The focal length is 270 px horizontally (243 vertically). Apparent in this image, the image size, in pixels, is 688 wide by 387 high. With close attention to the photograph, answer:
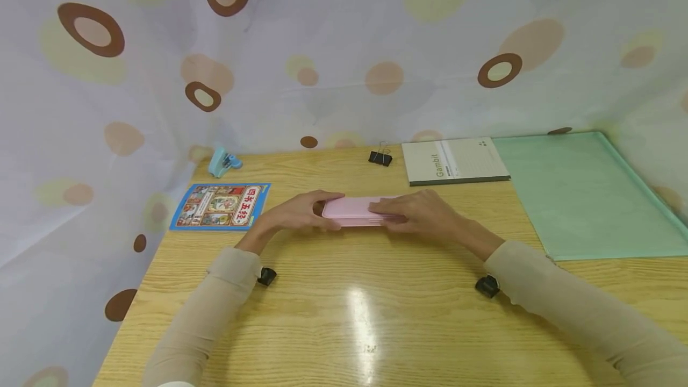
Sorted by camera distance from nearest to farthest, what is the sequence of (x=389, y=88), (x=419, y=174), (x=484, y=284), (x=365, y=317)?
(x=484, y=284) < (x=365, y=317) < (x=389, y=88) < (x=419, y=174)

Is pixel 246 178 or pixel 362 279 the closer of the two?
pixel 362 279

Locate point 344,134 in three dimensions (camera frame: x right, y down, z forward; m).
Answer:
(0.017, -0.162, 0.650)

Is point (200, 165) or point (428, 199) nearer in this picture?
point (428, 199)

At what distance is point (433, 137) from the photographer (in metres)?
0.643

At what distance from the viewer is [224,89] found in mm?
545

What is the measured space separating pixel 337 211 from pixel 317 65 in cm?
30.6

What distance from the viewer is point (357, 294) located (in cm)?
45.7

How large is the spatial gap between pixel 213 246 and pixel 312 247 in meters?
0.215

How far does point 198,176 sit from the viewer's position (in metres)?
0.687

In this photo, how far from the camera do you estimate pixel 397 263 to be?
1.592 ft

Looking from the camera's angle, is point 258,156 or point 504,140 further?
point 258,156

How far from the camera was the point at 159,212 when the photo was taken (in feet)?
2.097

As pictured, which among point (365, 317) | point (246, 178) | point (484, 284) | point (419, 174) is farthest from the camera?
point (246, 178)

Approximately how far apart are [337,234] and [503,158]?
0.406 meters

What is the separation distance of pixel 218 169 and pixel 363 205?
398 millimetres

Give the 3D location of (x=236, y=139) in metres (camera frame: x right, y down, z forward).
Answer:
(-0.257, -0.155, 0.679)

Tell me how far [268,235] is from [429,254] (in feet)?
0.960

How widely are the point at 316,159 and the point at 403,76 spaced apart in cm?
29.0

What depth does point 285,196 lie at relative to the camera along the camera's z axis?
0.618m

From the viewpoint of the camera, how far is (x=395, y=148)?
654 mm

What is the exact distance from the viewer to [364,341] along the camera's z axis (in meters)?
0.412

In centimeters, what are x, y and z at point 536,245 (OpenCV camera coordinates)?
(34.5, 9.7, 46.2)
